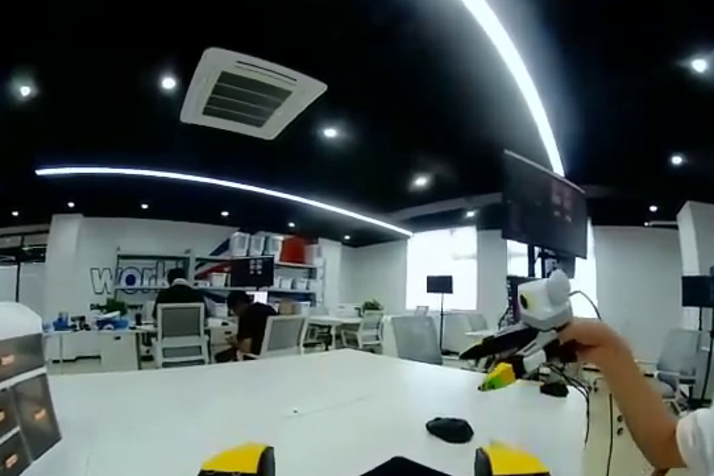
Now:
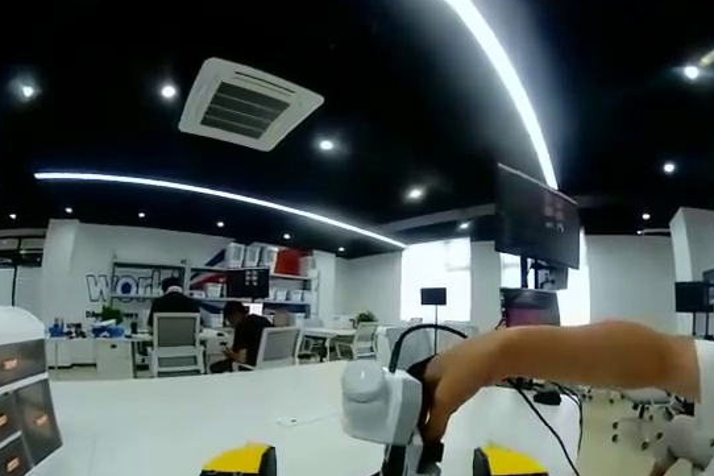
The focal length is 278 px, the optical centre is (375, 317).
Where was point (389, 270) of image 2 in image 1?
[395, 259]
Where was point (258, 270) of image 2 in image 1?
[263, 259]
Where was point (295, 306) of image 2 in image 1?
[301, 295]
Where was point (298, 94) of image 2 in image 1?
[300, 82]
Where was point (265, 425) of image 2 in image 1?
[267, 416]
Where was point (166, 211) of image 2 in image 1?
[170, 202]
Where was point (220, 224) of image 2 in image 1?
[225, 214]
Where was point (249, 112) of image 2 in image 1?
[251, 101]
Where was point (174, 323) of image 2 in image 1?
[178, 314]
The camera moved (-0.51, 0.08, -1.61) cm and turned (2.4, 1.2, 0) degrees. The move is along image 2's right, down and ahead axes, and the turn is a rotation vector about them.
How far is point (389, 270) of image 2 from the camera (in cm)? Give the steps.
Same point in image 1: (395, 259)
Lens distortion: small
Without the rotation = (395, 259) rotated by (-2.4, -1.2, 0) degrees = (389, 271)
Parallax in y = 271 - 270 = 1 px, too small to triangulate
Depth by eye ≈ 629.0 cm
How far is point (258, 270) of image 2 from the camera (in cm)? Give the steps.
Same point in image 1: (263, 259)
Lens distortion: too large to triangulate
Depth by eye ≈ 290.2 cm
